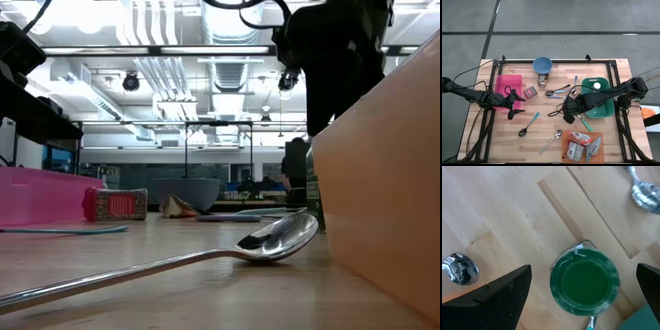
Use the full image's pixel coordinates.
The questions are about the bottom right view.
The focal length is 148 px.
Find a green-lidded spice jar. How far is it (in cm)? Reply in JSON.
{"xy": [584, 280], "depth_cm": 9.3}
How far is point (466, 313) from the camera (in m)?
0.051
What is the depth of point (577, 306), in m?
0.094
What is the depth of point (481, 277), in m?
0.204
